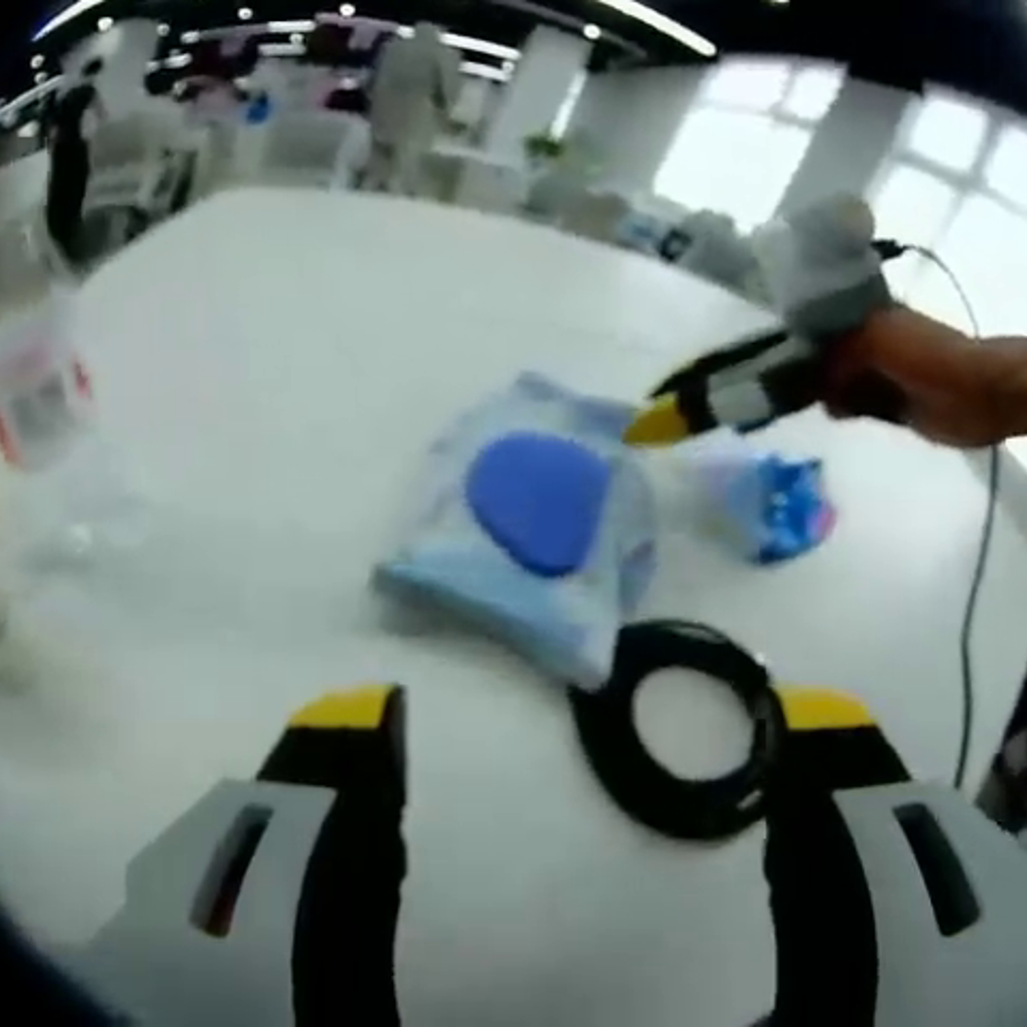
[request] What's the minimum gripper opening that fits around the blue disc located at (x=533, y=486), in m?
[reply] 0.07 metres or so.
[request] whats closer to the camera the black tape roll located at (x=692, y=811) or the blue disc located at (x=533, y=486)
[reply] Looks like the black tape roll.
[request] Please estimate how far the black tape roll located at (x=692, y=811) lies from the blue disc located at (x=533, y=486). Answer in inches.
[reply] About 7 inches apart.
